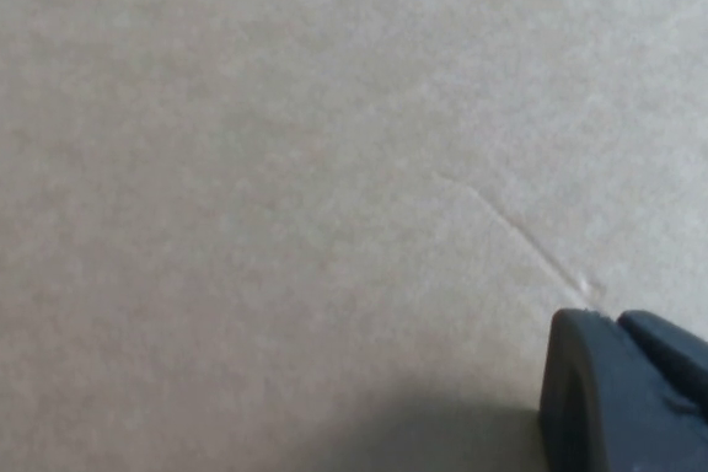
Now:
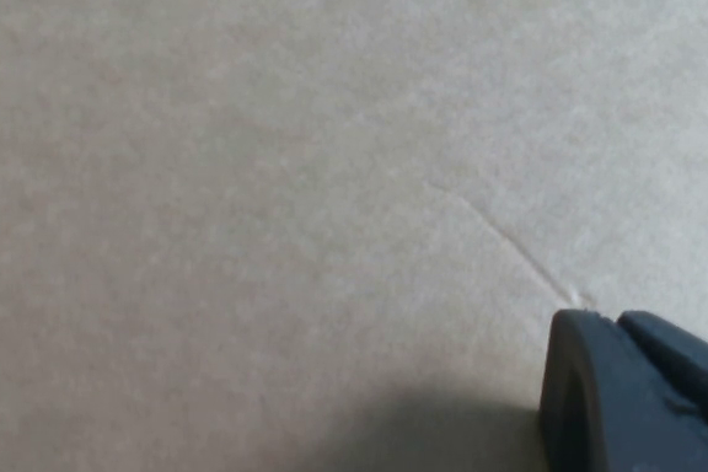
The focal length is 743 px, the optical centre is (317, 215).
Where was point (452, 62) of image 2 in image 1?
[465, 53]
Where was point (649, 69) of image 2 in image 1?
[669, 57]
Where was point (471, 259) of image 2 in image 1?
[478, 248]
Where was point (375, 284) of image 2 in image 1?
[381, 272]
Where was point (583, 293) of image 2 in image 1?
[592, 281]
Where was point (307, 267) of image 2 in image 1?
[315, 255]
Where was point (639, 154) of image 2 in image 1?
[656, 142]
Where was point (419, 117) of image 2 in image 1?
[430, 108]
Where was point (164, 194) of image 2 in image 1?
[177, 186]
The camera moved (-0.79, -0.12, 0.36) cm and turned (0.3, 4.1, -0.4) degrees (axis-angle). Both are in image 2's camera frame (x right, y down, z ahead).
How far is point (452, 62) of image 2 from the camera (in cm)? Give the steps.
In image 1: (465, 53)
Lens distortion: small
Without the rotation = (465, 53) rotated by (-0.3, -4.1, 0.4) degrees = (411, 60)
Shift in x = 411 − 452 = -41 px
Pixels from centre = 411 − 317 = 94 px
Depth = (focal length × move right − pixels from centre × move ahead) / shift = (743 × (-0.79) − 94 × 0.36) / (-41) = (-586.97 − 33.84) / (-41) = -620.81 / (-41) = 15.1 cm
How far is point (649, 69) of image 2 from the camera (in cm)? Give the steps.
In image 1: (669, 57)
Lens distortion: small
Without the rotation = (669, 57) rotated by (-0.3, -4.1, 0.4) degrees = (607, 68)
Shift in x = 607 − 649 = -42 px
Pixels from centre = 607 − 317 = 290 px
Depth = (focal length × move right − pixels from centre × move ahead) / shift = (743 × (-0.79) − 290 × 0.36) / (-42) = (-586.97 − 104.4) / (-42) = -691.37 / (-42) = 16.5 cm
